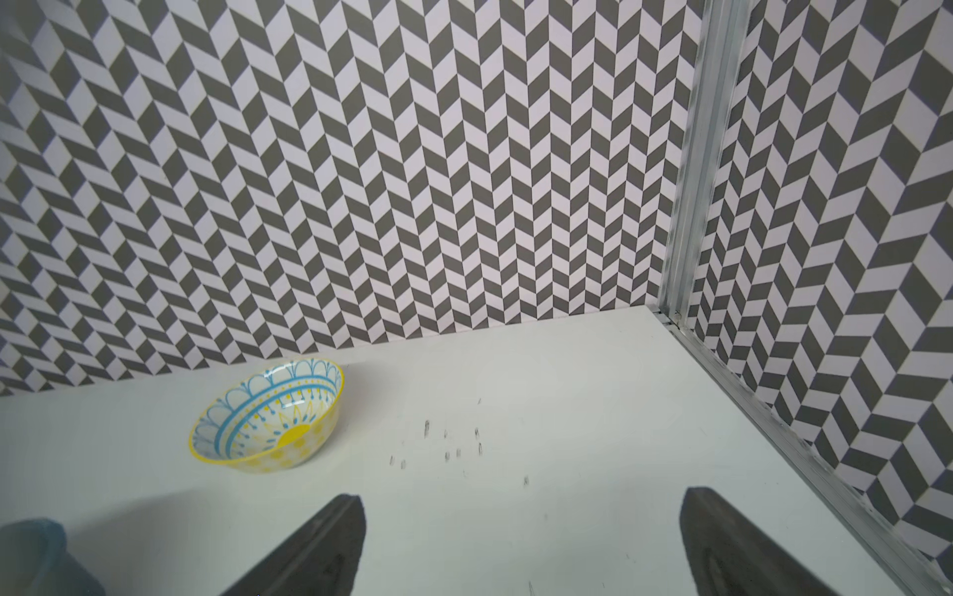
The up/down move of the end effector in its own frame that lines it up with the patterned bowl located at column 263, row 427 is 159 millimeters down.
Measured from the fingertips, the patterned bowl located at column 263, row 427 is 341 millimeters away.
